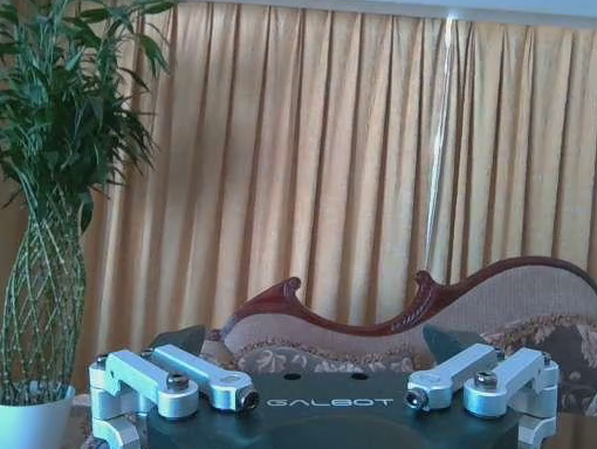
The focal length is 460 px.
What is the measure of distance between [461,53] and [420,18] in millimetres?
303

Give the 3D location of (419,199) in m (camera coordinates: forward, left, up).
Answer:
(2.552, -0.667, 0.136)

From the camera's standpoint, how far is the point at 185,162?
2.589m

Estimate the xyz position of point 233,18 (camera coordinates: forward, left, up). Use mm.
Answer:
(2607, 369, 1170)

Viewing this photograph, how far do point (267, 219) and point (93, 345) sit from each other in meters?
1.196

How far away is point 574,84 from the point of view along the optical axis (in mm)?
2599

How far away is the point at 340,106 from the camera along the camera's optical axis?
2.582 m

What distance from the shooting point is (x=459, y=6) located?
2396mm

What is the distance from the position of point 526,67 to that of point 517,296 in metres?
1.412

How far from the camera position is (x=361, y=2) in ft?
8.155

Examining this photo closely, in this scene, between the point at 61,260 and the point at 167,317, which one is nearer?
the point at 61,260

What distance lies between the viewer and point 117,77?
2023 millimetres

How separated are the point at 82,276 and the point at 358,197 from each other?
4.753 feet

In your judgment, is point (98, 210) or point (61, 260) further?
point (98, 210)

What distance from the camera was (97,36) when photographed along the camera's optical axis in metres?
2.130

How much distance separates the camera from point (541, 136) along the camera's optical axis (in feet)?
8.535

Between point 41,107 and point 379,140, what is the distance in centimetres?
165.8

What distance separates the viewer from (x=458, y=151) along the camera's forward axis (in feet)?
8.450

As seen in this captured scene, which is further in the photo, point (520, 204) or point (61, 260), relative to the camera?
point (520, 204)

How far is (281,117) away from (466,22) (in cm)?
117.4

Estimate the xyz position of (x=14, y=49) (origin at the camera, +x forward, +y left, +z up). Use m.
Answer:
(1.777, 1.111, 0.683)
